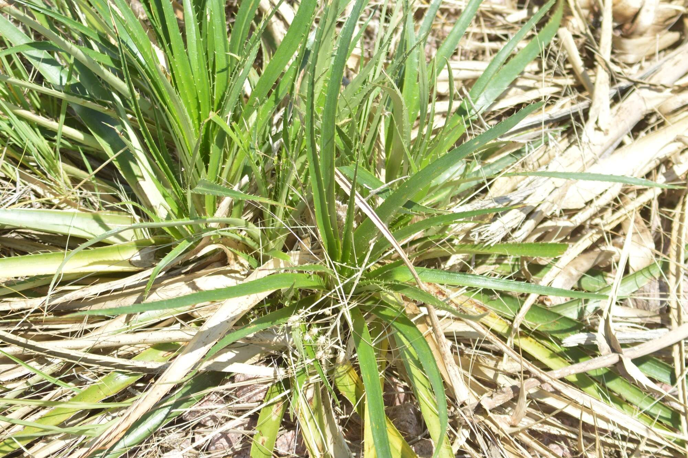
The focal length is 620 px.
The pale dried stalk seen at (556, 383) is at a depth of 0.60 m.
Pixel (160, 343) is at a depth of 0.59 m.
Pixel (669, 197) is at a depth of 0.78 m.
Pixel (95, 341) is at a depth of 0.57 m.
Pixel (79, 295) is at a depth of 0.59 m.
